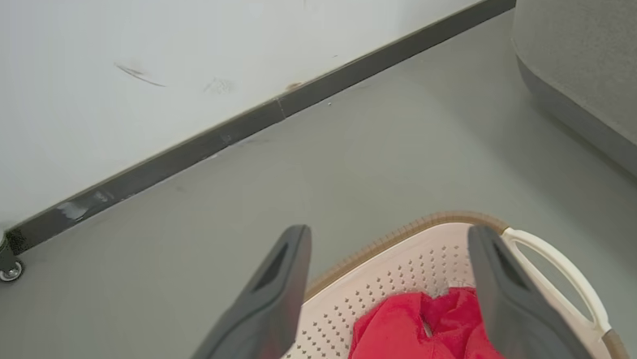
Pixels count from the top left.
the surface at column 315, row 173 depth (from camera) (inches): 26
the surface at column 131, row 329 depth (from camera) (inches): 23
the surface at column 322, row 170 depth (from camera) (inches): 26
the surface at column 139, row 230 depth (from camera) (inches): 27
